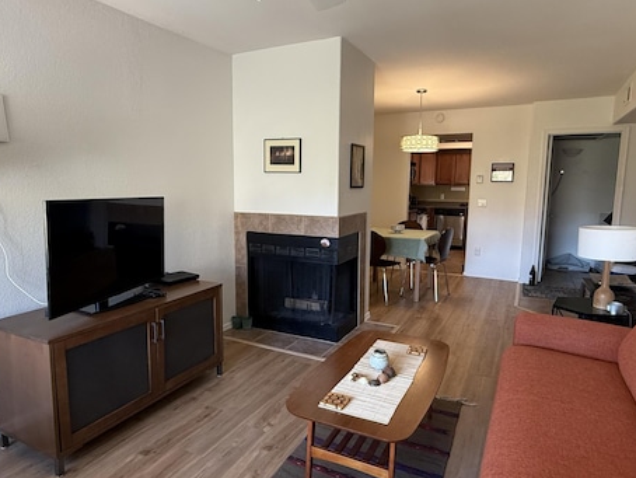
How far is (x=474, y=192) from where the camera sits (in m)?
6.19

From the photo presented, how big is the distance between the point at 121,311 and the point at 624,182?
18.9 feet

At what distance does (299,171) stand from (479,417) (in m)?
2.27

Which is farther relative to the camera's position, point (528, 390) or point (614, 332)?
point (614, 332)

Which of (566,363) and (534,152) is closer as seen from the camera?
(566,363)

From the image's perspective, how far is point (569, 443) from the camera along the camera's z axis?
4.86 feet

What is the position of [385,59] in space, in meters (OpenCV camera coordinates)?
(0.61, -1.62, 3.84)

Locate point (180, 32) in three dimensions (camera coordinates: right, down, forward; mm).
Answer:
(-1036, -1544, 3188)

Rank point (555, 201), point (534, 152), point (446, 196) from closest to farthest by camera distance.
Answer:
point (534, 152) < point (555, 201) < point (446, 196)

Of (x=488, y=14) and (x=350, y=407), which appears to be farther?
(x=488, y=14)

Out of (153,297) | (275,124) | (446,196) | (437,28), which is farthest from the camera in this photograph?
(446,196)

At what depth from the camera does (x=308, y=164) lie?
3558 millimetres

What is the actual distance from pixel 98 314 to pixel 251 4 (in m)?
2.06

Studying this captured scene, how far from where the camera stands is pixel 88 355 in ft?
6.68

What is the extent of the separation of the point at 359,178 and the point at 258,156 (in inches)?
37.0

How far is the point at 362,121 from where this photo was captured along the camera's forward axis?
12.7 ft

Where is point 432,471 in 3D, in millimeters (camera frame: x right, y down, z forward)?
(541, 1104, 1993)

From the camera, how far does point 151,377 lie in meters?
2.39

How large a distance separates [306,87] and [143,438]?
2753 millimetres

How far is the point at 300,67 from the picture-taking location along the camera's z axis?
3.50 metres

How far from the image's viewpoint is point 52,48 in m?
2.39

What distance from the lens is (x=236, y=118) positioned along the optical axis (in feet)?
12.6

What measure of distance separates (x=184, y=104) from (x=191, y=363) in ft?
6.47
